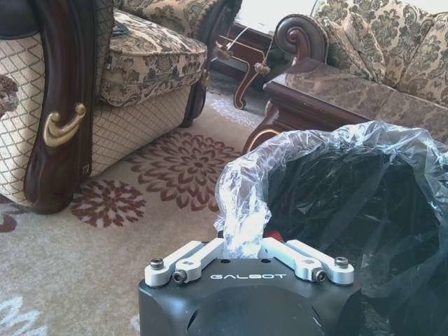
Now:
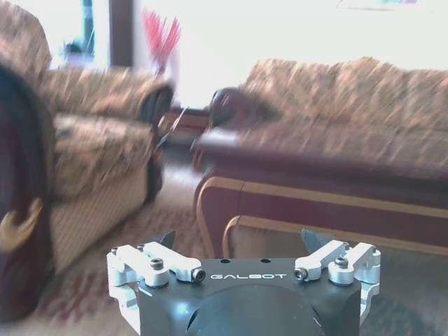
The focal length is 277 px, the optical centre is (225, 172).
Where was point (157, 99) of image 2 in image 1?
[221, 9]
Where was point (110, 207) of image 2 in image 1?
[150, 122]
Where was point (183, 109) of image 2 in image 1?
[243, 28]
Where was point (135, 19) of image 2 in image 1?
out of view
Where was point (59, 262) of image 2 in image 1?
[95, 167]
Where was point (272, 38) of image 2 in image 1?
out of view
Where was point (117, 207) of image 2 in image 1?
[156, 123]
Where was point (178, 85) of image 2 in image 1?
out of view
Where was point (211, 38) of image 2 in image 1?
out of view
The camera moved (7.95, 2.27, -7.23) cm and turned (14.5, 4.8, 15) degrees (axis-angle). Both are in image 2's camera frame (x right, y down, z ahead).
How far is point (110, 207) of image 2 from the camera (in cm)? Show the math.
Match in image 1: (150, 122)
Lens distortion: small
Corrected for the turn = (150, 122) rotated by (-14.5, -4.8, -15) degrees = (124, 216)
Parallax in x = 124 − 110 = 14 px
Pixels from centre = 124 − 225 = -101 px
Depth = (focal length × move right − pixels from centre × move ahead) ÷ parallax = (277 × 7.95 − (-101) × (-7.23)) ÷ 14 = (2202.15 − 730.23) ÷ 14 = 1471.92 ÷ 14 = 105.1 cm
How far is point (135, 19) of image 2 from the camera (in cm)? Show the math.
Match in image 1: out of view, so can't triangulate
Depth by eye ≈ 256.4 cm
